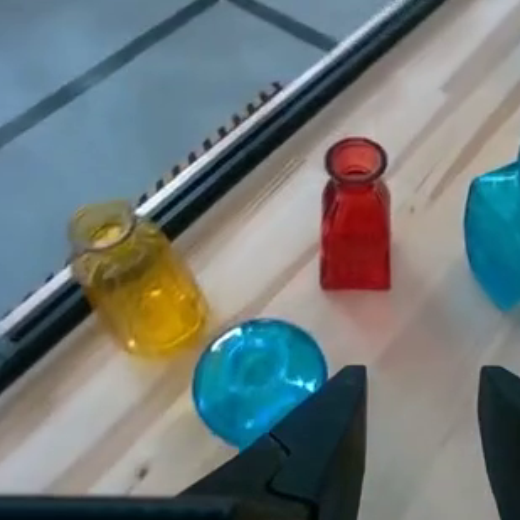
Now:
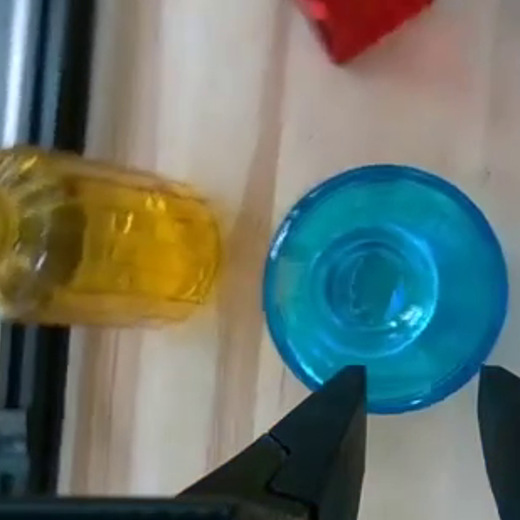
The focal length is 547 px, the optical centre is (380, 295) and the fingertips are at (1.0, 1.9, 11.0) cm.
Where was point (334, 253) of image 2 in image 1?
[250, 351]
